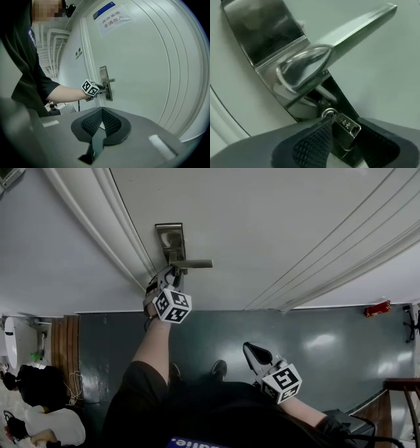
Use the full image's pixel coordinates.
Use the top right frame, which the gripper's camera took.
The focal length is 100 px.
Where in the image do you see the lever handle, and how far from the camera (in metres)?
(356, 31), 0.066 metres

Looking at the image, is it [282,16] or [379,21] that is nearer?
[379,21]

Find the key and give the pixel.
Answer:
(345, 125)

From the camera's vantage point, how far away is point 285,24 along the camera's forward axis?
0.360 feet

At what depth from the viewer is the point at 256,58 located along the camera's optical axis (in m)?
0.105

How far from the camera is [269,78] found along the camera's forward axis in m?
0.110

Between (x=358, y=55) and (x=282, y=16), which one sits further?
(x=358, y=55)

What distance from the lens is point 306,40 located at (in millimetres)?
116

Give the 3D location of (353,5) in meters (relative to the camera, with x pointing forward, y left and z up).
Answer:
(0.134, -0.058, 0.133)

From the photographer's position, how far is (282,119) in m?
0.129

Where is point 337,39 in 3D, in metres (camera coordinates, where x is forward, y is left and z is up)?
(0.063, -0.014, 0.029)

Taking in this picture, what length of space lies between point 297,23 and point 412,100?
330mm

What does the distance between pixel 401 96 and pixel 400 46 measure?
0.399 ft

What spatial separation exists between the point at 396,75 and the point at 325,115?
0.175 metres

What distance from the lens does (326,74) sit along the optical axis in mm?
123

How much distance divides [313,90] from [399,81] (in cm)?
19.7

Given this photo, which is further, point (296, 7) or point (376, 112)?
point (376, 112)

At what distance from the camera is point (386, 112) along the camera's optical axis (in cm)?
18.0

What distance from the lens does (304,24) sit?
0.404 ft
